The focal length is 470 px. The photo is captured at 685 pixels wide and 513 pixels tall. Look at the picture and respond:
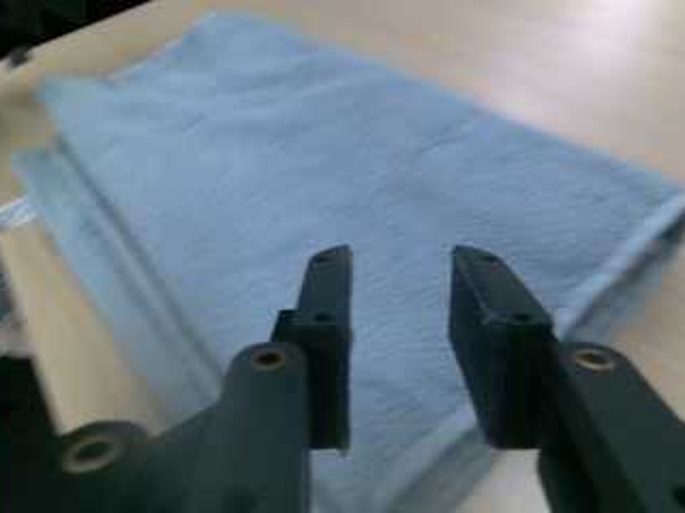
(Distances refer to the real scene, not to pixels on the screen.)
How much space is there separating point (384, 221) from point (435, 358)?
9.0 centimetres

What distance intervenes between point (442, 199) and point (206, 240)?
0.13 m

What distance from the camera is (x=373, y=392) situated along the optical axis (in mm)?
178

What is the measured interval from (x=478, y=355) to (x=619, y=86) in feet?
0.94

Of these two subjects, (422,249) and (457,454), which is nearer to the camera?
(457,454)

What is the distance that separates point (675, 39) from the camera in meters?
0.31

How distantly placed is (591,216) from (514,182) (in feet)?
0.14

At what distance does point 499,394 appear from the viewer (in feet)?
0.25

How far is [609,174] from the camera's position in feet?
0.75

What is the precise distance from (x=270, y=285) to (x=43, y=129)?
283mm

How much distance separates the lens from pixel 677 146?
0.25 m

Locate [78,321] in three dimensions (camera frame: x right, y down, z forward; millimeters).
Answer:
(-135, 33, 242)

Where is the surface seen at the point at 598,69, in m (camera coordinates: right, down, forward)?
(0.173, -0.127, 0.306)

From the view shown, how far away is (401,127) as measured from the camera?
0.30 metres

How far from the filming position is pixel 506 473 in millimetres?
160

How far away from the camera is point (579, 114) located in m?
0.28

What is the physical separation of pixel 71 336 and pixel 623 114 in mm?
331

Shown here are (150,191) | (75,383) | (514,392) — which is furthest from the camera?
(150,191)

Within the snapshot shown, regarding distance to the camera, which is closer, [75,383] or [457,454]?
[457,454]

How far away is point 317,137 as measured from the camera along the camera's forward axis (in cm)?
30.7

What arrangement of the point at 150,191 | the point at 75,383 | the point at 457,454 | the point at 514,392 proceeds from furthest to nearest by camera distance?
the point at 150,191
the point at 75,383
the point at 457,454
the point at 514,392

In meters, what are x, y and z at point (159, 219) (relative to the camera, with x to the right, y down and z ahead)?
(-0.107, -0.022, 0.277)
